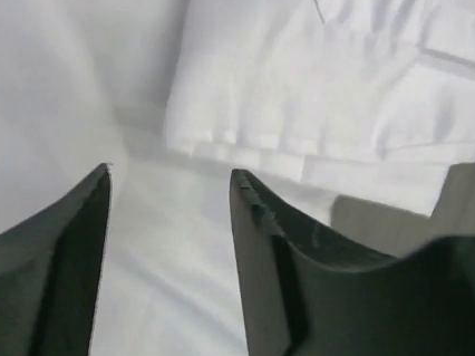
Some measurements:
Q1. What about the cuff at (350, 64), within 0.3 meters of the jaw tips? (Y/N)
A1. Y

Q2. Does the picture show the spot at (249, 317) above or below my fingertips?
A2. below

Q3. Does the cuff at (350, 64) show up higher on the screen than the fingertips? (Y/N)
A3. Y

